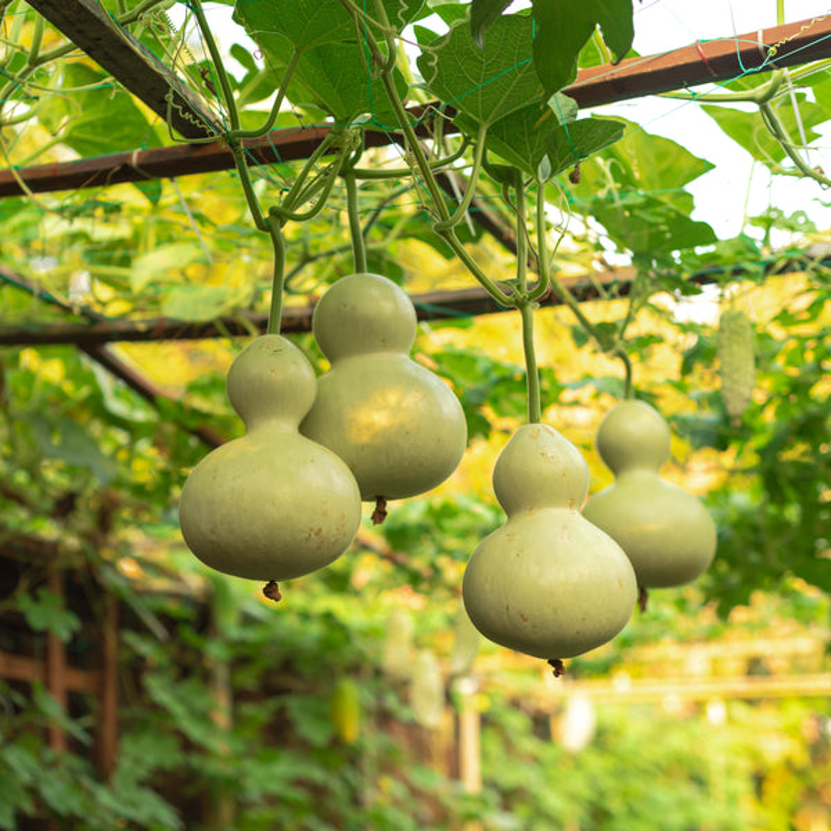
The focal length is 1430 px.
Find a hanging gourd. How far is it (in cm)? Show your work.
Position in the image: (270, 478)
Opposite edges: (267, 581), (273, 334)
Span in the image = √((273 − 267)² + (581 − 334)²) = 247 px
Physical span ≈ 18.1 cm
Distance = focal length × physical span ÷ span in the image = 1430 × 18.1 ÷ 247 = 104.8 cm
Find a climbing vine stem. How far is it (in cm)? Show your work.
Position in the image: (531, 362)
Opposite edges: (525, 298), (536, 423)
Span in the image = √((536 − 525)² + (423 − 298)²) = 125 px
Physical span ≈ 10.0 cm
Distance = focal length × physical span ÷ span in the image = 1430 × 10.0 ÷ 125 = 114.4 cm
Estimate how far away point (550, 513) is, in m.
1.122
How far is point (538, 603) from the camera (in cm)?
106.0
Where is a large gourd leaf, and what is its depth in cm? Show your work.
Position in the image: (333, 79)
Opposite edges: (261, 45), (394, 112)
Span in the image = √((394 − 261)² + (112 − 45)²) = 149 px
Physical span ≈ 12.1 cm
Distance = focal length × physical span ÷ span in the image = 1430 × 12.1 ÷ 149 = 116.1 cm
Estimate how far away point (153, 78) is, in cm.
120.4
